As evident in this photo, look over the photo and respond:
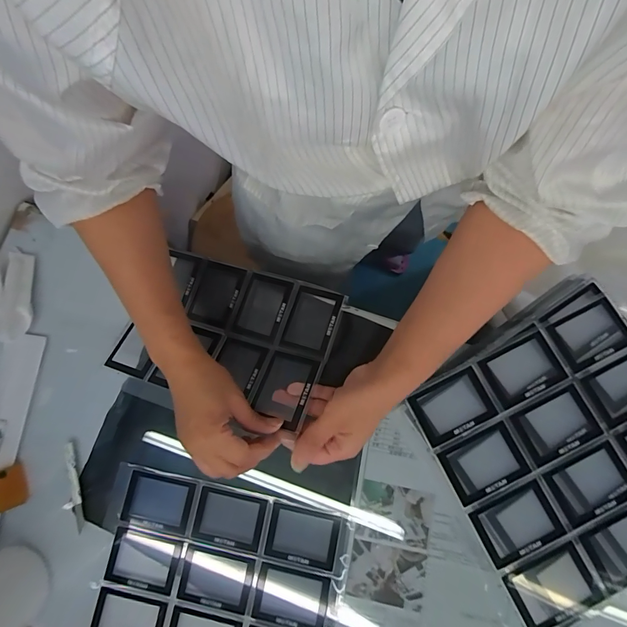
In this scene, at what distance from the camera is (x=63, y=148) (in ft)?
0.796

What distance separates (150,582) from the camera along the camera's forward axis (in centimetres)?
45.3

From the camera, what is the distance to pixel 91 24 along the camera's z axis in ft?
0.438

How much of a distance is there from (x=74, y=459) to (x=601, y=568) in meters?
0.627

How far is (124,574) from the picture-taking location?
45.5 centimetres

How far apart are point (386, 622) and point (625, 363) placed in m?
0.415

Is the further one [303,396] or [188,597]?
[188,597]

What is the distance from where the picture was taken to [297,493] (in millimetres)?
468

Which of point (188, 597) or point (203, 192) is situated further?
point (203, 192)

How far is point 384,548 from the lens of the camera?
1.503 ft

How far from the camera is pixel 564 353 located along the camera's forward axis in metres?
0.431

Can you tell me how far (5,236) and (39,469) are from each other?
33.8 centimetres

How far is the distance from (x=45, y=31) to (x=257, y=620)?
566 millimetres

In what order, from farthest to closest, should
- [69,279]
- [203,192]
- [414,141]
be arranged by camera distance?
[203,192] → [69,279] → [414,141]

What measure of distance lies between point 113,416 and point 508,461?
496mm

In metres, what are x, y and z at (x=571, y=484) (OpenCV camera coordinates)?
(0.282, 0.186, 0.409)

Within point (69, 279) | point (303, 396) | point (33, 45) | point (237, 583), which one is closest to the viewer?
point (33, 45)

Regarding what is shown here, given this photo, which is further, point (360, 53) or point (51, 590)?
point (51, 590)

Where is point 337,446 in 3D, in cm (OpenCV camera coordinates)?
(2.3, 12.9, 36.0)

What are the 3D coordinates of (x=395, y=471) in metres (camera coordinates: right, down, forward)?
(0.105, 0.201, 0.473)

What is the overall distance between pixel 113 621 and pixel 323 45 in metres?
0.628

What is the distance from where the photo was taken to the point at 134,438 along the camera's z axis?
19.13 inches

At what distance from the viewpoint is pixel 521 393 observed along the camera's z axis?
0.428 m
